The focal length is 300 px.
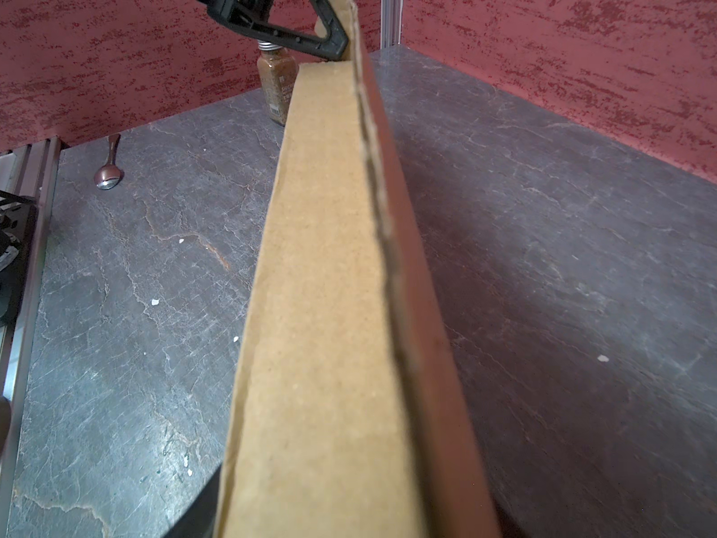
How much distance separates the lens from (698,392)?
0.234 metres

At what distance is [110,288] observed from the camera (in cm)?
30.8

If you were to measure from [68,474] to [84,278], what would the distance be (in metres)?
0.193

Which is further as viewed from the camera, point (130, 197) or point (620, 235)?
point (130, 197)

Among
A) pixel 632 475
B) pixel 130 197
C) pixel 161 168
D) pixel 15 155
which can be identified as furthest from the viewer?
pixel 15 155

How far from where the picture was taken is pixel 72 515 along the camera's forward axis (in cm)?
19.6

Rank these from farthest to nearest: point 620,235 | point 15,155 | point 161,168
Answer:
point 15,155
point 161,168
point 620,235

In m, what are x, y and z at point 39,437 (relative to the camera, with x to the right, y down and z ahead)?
(-0.250, 0.124, 0.224)

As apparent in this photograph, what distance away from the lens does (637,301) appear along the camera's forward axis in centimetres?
27.9

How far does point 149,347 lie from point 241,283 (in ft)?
0.318

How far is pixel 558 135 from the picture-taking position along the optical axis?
1.433ft

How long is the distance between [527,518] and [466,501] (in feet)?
0.603

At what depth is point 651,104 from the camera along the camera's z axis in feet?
1.320

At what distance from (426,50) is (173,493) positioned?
0.810m

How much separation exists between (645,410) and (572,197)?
219 millimetres

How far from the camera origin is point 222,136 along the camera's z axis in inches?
19.03

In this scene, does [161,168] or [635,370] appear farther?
[161,168]

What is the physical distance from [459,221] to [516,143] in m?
0.178

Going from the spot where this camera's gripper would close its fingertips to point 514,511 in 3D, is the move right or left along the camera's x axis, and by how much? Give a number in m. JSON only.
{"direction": "right", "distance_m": 0.103}

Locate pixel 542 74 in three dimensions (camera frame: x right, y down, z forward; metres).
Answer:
(0.292, -0.292, 0.494)

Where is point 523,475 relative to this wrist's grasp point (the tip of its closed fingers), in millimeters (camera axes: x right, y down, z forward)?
(114, 78, 111)

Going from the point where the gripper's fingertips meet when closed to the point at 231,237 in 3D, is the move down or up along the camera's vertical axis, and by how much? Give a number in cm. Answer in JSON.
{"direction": "up", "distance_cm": 8.3}

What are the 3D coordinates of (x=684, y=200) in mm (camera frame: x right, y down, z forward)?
(354, -70, 349)

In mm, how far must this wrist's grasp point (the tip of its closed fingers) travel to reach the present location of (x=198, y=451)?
181

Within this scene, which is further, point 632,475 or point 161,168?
point 161,168

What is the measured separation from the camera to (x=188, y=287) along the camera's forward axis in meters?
0.304

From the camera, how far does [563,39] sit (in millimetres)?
449
